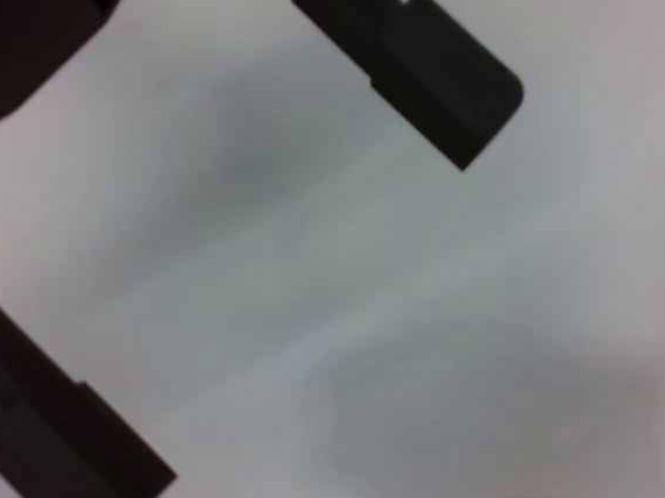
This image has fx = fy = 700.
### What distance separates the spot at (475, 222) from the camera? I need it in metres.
About 0.195 m

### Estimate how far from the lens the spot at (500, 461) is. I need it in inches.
About 7.3 in

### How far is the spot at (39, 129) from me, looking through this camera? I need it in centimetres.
About 22.0 cm

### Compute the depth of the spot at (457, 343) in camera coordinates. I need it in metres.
About 0.191 m

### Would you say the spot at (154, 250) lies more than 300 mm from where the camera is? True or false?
False

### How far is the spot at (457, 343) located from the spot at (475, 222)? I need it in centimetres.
About 3.4 cm

